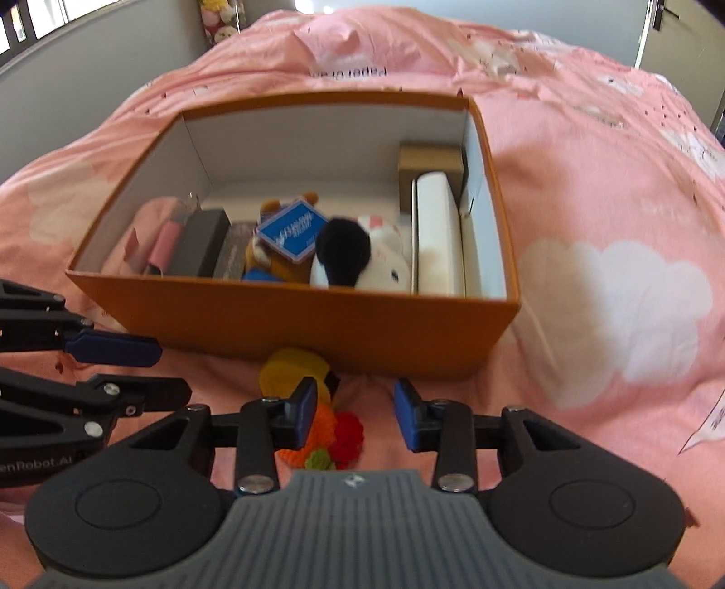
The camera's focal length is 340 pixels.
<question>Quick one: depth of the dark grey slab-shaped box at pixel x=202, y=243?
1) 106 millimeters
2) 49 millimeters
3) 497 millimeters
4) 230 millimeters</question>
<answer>4</answer>
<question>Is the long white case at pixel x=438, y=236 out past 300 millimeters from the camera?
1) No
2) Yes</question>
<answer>1</answer>
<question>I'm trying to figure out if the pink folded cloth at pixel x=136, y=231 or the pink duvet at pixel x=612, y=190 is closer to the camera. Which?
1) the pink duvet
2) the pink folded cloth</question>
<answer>1</answer>
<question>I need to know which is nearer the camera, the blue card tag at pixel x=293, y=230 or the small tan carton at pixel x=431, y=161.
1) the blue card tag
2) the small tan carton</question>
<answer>1</answer>
